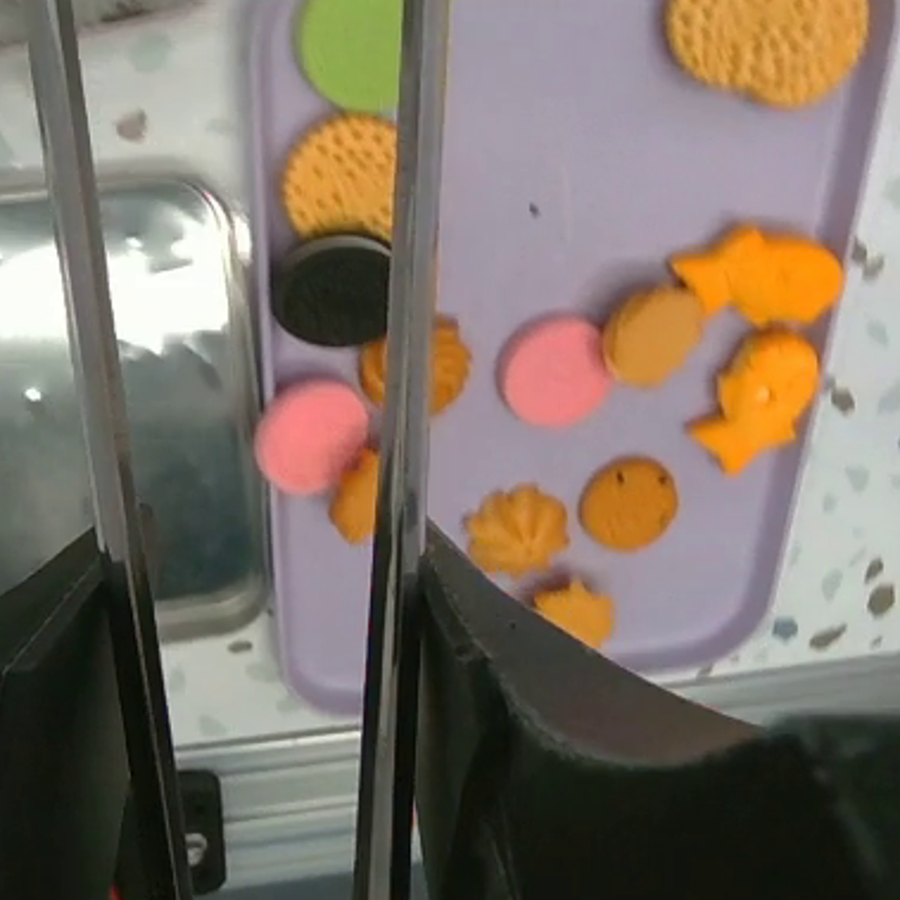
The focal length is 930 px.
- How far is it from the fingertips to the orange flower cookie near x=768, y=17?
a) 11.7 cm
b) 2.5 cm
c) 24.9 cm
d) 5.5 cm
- c)
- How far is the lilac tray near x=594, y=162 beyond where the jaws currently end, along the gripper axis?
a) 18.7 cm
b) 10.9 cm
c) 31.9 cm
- a)
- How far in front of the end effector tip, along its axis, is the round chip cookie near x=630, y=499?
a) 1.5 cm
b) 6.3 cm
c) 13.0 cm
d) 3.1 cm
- c)
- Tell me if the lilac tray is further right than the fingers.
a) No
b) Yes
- b)
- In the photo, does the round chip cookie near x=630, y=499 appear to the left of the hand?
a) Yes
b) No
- b)
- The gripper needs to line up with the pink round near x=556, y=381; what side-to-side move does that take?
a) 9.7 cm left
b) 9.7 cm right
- b)
